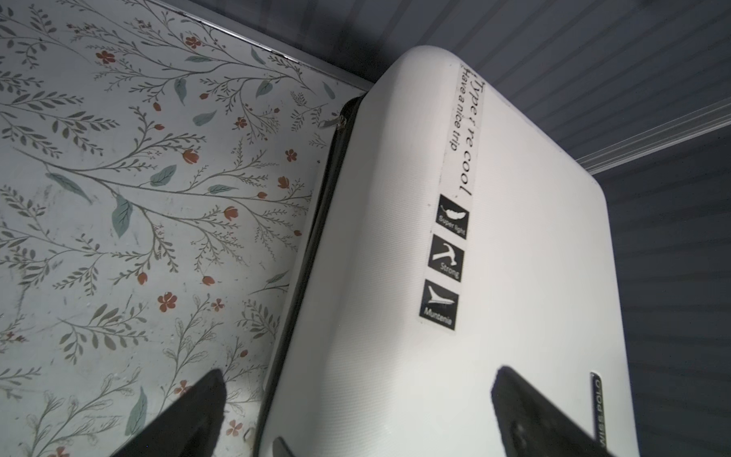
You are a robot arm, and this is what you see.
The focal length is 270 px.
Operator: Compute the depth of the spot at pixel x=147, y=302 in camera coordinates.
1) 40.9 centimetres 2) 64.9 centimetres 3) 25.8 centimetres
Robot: 3)
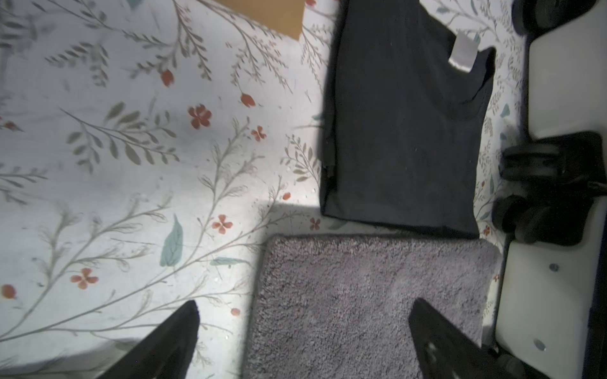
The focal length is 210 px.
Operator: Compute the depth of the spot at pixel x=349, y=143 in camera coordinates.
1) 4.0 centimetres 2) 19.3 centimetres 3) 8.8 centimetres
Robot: 2)
